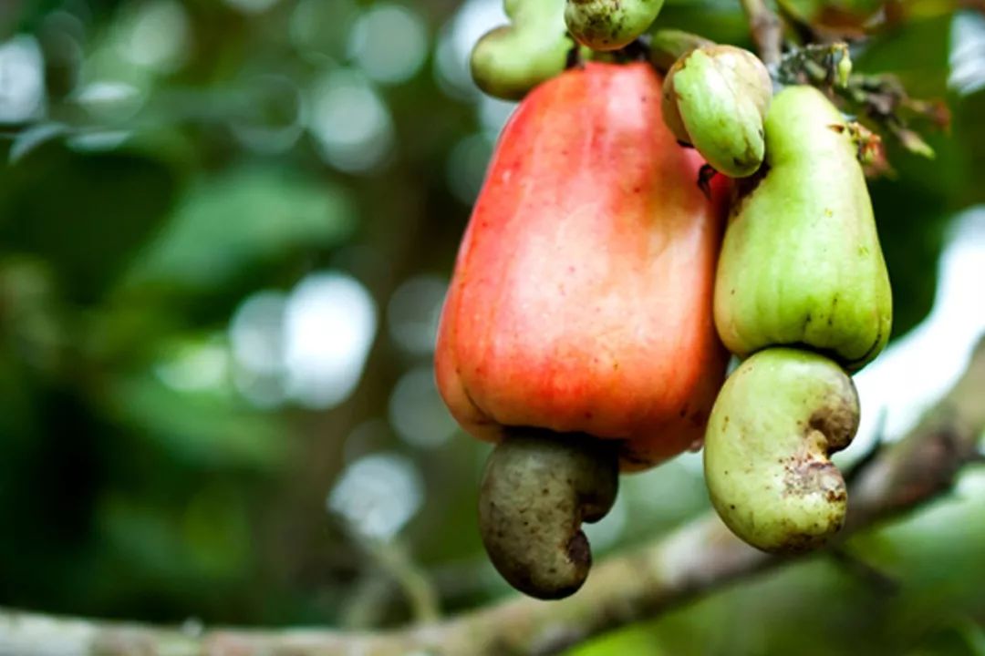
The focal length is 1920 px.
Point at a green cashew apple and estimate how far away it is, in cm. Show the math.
Pixel: (804, 244)
Edge pixels: (803, 87), (804, 346)
Apparent size = sqrt((804 - 803)^2 + (346 - 87)^2) = 259 px
Real size: about 4.9 cm
Depth = focal length * real size / apparent size = 1920 * 4.9 / 259 = 36.3 cm
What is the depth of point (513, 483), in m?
0.39
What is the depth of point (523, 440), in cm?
39.3
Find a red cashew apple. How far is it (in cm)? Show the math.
Pixel: (581, 314)
Edge pixels: (542, 594), (616, 66)
Apparent size = sqrt((616 - 542)^2 + (594 - 66)^2) = 533 px
Real size: about 10.8 cm
Depth = focal length * real size / apparent size = 1920 * 10.8 / 533 = 38.9 cm
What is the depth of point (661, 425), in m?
0.39
